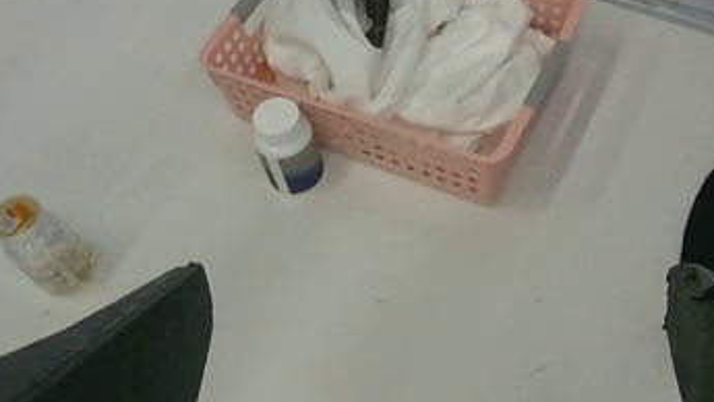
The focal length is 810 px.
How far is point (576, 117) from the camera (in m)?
0.749
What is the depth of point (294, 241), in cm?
69.4
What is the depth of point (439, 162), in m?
0.667
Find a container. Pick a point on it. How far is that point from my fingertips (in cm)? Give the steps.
Where the fingertips would meet: pixel (436, 280), depth ≈ 14.9 cm
Container: pixel (40, 243), depth ≈ 62.0 cm
Forward = object depth - fingertip depth = 62.0 - 14.9 = 47.1 cm
Right of the fingertips ≈ -31.2 cm
Down from the fingertips ≈ 2.5 cm
Straight-line distance = √(forward² + right² + down²) = √(47.1² + (-31.2)² + 2.5²) = 56.6 cm
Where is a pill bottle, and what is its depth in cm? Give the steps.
Position in the image: (284, 135)
Opposite edges: (260, 154), (313, 136)
Apparent span = √((313 - 260)² + (154 - 136)²) = 56 px
Actual span ≈ 4.6 cm
Distance = focal length · actual span / apparent span = 810 · 4.6 / 56 = 66.5 cm
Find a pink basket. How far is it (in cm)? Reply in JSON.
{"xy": [412, 154], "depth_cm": 67.8}
